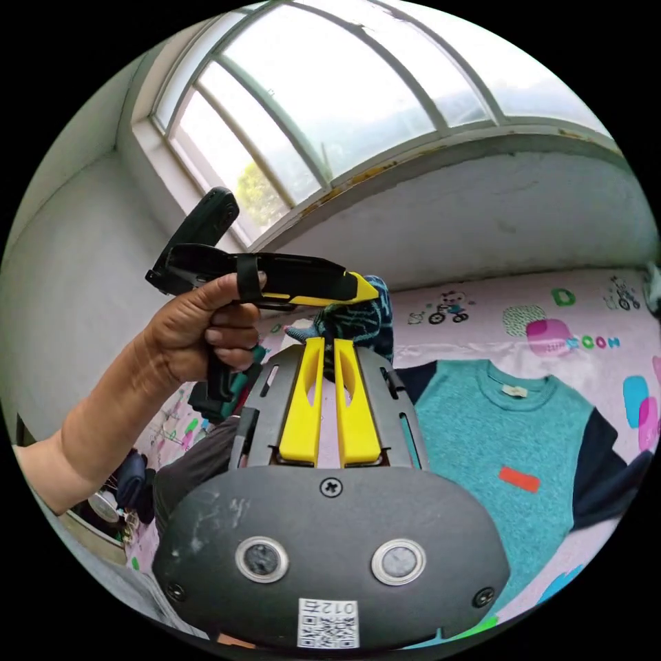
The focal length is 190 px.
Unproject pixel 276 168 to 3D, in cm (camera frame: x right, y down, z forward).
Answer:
(-32.7, -98.6, 85.6)

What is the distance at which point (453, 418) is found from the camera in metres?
0.385

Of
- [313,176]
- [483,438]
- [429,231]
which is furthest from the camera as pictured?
[313,176]

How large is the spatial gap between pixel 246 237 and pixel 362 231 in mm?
1150

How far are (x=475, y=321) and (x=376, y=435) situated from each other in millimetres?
671

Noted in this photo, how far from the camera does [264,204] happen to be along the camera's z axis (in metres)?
1.100

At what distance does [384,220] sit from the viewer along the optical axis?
0.677m

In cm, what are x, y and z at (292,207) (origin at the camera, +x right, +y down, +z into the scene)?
(-23.9, -78.9, 102.3)

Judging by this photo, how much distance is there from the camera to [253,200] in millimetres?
1110

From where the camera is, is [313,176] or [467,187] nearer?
[467,187]

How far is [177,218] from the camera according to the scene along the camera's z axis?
1.136m

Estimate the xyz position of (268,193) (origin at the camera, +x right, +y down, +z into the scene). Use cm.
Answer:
(-41.2, -92.8, 102.4)

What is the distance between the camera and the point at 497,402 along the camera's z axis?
338mm

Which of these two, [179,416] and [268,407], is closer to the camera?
[268,407]

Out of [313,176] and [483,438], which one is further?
[313,176]

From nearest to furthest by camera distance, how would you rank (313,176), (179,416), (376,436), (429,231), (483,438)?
(376,436) → (483,438) → (429,231) → (313,176) → (179,416)

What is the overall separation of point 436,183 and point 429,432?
75.9cm

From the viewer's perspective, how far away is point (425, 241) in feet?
2.188

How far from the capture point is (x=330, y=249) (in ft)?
2.948

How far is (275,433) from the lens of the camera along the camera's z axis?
0.207 ft

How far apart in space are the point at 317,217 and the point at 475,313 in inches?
29.89

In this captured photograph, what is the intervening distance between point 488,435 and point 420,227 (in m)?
0.712

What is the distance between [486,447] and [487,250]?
677 mm
